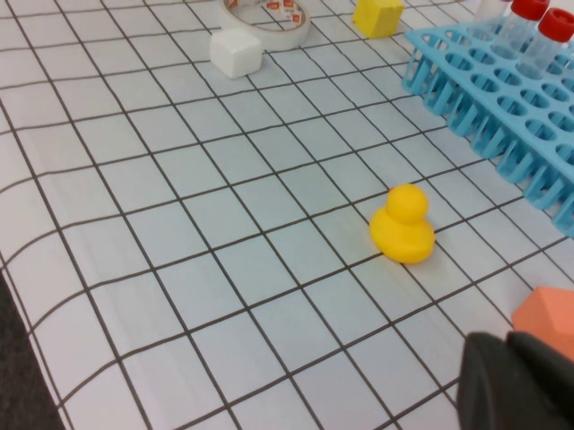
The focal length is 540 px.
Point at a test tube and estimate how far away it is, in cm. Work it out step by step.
Pixel: (518, 21)
Edge pixels: (507, 19), (532, 31)
Size in the image = sqrt((532 - 507)**2 + (31 - 19)**2) = 28 px
Real size ~ 2.5 cm
Distance from the camera = focal length * real size / size in the image = 540 * 2.5 / 28 = 48.2 cm
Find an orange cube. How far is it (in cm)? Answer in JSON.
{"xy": [544, 315], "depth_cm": 33.9}
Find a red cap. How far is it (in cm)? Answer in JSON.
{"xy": [557, 24], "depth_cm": 44.9}
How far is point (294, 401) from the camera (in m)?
0.304
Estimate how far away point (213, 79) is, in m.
0.482
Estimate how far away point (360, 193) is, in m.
0.429
